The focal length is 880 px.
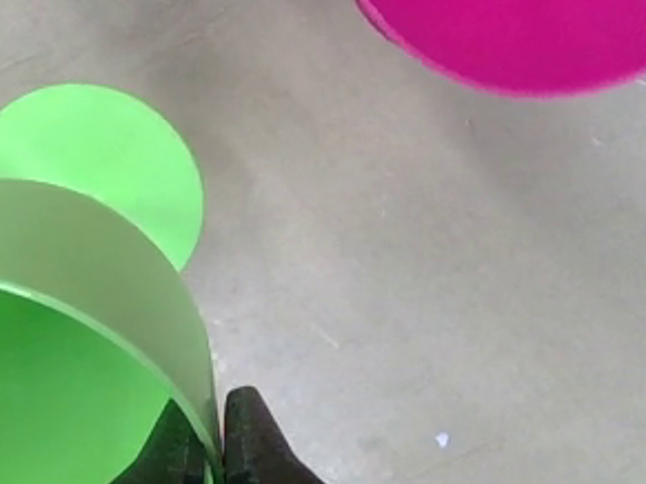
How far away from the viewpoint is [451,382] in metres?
0.35

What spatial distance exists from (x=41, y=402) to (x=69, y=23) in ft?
0.62

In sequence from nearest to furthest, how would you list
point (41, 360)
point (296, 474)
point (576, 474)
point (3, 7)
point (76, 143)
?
1. point (296, 474)
2. point (41, 360)
3. point (76, 143)
4. point (3, 7)
5. point (576, 474)

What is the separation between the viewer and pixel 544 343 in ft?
1.13

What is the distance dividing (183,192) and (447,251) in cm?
11.7

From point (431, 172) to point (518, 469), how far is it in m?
0.13

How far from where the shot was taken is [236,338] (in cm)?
34.8

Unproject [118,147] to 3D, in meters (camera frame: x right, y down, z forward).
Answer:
(-0.062, -0.028, 0.260)

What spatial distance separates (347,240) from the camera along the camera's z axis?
1.110 feet

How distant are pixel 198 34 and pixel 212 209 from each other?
2.56 inches

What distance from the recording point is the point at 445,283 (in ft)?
1.12

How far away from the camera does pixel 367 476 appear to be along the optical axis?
0.36m

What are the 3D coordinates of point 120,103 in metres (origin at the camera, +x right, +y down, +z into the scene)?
(-0.060, -0.041, 0.258)

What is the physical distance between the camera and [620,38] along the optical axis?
0.566 feet

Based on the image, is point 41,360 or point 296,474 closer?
point 296,474

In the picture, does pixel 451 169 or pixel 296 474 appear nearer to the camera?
pixel 296 474

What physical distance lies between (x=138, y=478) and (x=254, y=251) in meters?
0.24

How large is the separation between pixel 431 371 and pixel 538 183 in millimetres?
83

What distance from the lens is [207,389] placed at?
12.5 cm

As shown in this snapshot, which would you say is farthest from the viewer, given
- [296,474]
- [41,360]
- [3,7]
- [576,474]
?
[576,474]

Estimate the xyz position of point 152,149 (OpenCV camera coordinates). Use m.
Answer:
(-0.052, -0.028, 0.262)

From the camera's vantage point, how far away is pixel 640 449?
13.95 inches
